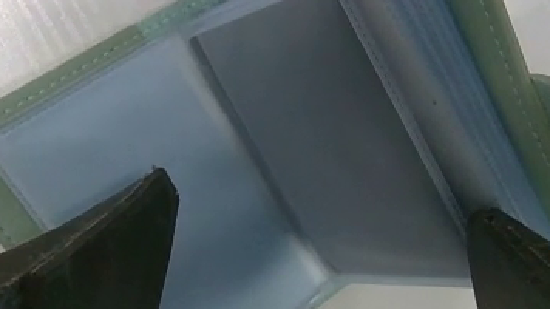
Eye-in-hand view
To align with the gripper, the grey-green card holder at 493,31 must be shifted in the image frame to the left.
In the image, the grey-green card holder at 493,31 is, relative to the grey card at 325,141, on the right.
For the grey-green card holder at 493,31 versus the grey card at 325,141 in the camera frame, the vertical direction is up.
